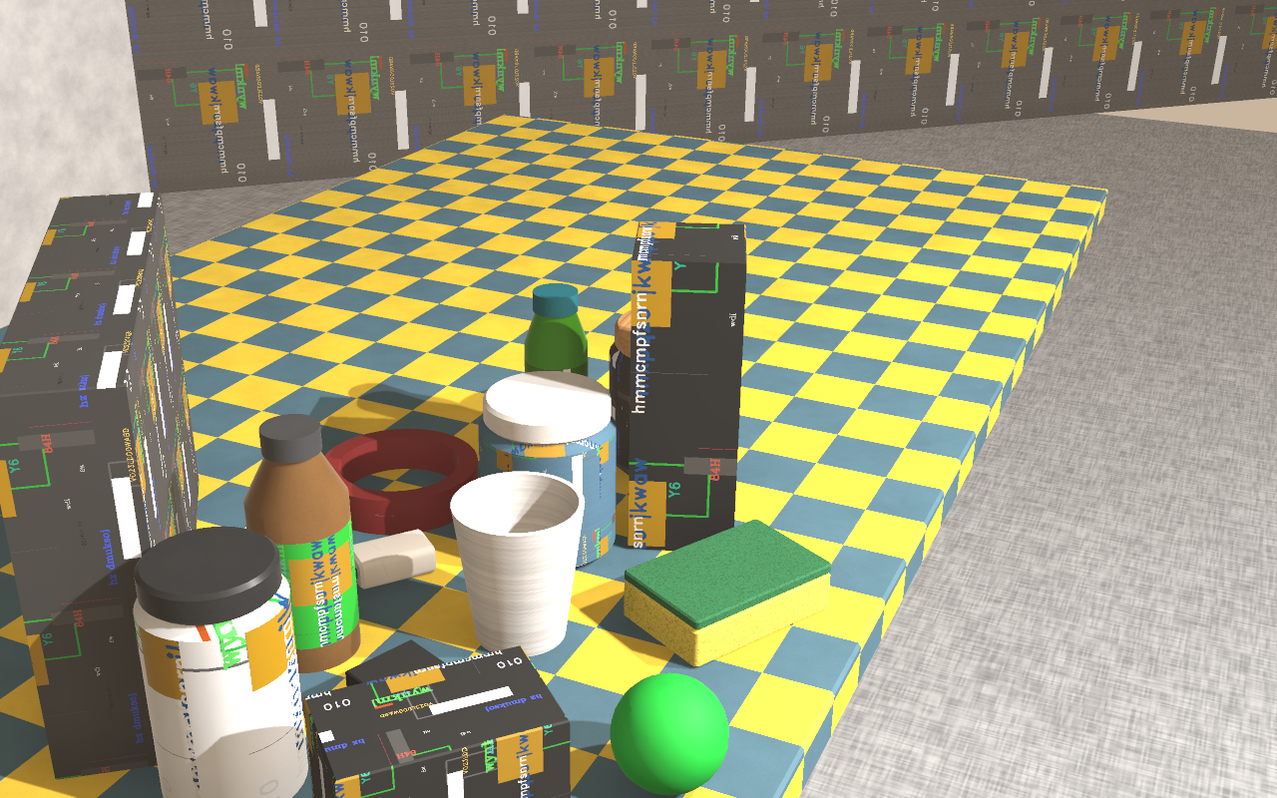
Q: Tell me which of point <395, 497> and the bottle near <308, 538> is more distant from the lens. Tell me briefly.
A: point <395, 497>
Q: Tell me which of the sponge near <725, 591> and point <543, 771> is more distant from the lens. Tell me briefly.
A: the sponge near <725, 591>
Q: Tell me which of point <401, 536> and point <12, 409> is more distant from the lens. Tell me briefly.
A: point <401, 536>
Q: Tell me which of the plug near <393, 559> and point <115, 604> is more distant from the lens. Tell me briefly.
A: the plug near <393, 559>
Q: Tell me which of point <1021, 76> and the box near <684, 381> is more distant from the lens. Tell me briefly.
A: point <1021, 76>
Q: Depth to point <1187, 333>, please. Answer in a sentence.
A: I'd say 3.036 meters.
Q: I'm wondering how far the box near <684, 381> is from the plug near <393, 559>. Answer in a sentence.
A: They're about 0.196 meters apart.
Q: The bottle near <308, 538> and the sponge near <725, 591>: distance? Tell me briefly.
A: Around 0.221 meters, point to point.
